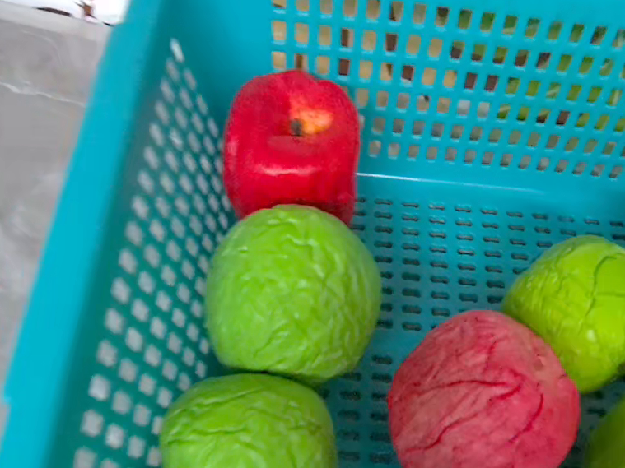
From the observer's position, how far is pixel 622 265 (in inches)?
8.96

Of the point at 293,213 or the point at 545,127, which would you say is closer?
the point at 293,213

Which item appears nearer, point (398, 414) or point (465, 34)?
point (398, 414)

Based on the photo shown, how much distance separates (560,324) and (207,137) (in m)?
0.176

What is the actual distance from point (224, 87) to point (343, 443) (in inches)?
6.58

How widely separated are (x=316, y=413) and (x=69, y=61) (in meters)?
0.273

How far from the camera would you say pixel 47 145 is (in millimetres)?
329

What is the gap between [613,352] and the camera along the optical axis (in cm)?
21.4

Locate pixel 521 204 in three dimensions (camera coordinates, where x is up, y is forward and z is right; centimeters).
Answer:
(1.4, 31.9, 12.1)

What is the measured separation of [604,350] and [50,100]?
32.2 cm

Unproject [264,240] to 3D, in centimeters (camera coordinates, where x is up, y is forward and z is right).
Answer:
(-0.4, 21.5, -1.8)

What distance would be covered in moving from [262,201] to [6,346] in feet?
0.457

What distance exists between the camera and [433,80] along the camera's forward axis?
0.288 m

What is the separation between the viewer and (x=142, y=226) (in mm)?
204

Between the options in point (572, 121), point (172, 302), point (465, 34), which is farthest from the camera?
point (572, 121)

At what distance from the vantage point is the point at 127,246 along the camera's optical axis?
0.192 meters

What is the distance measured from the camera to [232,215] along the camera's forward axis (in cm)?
29.3

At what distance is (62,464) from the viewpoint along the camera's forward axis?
0.147 m

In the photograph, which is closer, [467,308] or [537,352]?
[537,352]

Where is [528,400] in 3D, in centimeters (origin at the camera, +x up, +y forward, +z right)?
(-5.4, 18.2, 7.5)

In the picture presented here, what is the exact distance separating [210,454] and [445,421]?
0.266ft

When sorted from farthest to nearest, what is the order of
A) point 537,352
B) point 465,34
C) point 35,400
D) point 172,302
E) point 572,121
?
1. point 572,121
2. point 465,34
3. point 172,302
4. point 537,352
5. point 35,400

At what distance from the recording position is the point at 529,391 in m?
0.184
